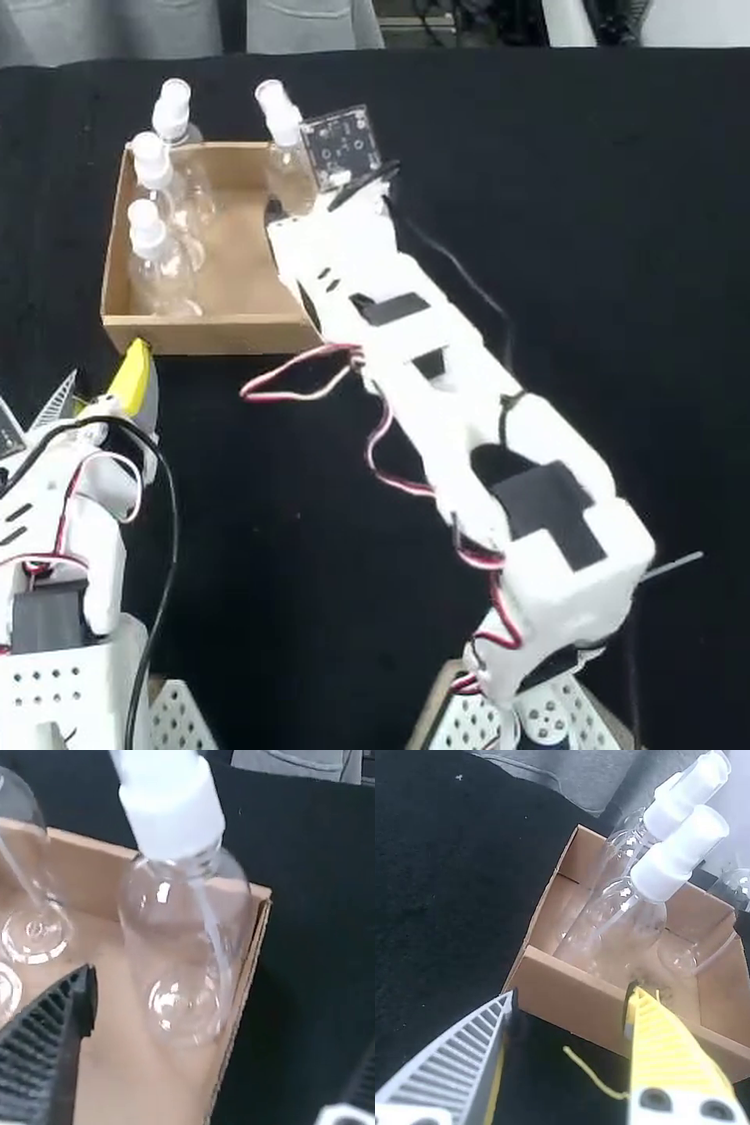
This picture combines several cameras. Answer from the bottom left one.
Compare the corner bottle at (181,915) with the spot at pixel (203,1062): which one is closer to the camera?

The corner bottle at (181,915).

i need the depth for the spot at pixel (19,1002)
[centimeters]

21.2 cm.

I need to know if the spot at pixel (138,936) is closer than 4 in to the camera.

No.

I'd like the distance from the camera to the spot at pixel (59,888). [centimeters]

23.1 cm.

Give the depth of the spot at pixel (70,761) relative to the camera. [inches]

12.7 in.

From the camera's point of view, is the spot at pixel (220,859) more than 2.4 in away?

Yes.

